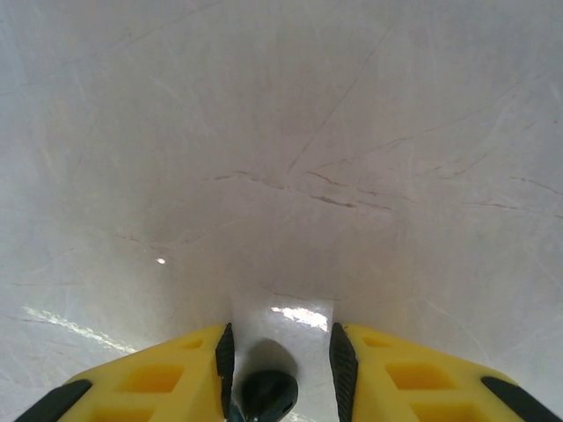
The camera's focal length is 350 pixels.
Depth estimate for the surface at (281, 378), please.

It's roughly 3.7 inches from the lens.

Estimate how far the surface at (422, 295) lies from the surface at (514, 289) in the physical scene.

It comes to 0.9 inches.

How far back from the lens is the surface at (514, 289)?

It's roughly 3.3 inches from the lens.

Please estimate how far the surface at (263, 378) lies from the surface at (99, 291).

Just about 2.0 inches.

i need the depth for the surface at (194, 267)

Around 3.4 inches.

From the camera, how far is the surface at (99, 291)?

That's 3.6 inches.

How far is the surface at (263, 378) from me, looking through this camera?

3.7 inches from the camera.

